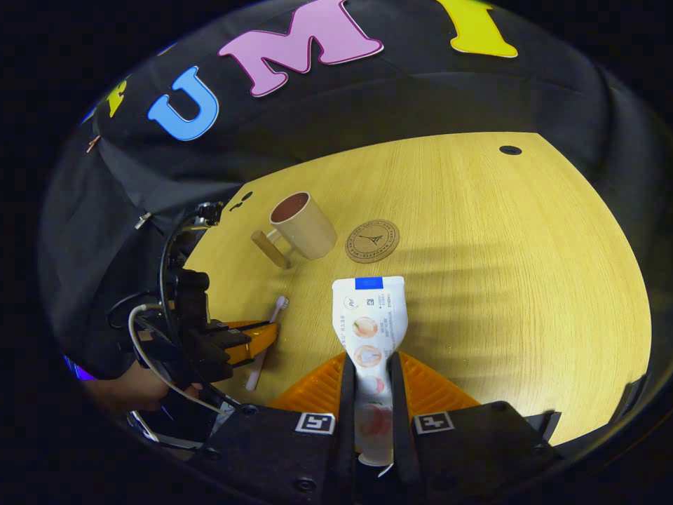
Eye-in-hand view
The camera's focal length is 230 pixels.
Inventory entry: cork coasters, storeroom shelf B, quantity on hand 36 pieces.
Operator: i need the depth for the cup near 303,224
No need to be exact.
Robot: Roughly 35cm from the viewpoint.
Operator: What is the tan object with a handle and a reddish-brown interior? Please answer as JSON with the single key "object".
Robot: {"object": "mug"}
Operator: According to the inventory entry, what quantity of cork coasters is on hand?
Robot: 36 pieces
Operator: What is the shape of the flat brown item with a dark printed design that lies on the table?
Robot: It is round.
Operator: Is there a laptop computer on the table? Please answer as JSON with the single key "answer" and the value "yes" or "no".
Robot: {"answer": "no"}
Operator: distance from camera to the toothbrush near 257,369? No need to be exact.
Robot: Roughly 29cm from the viewpoint.
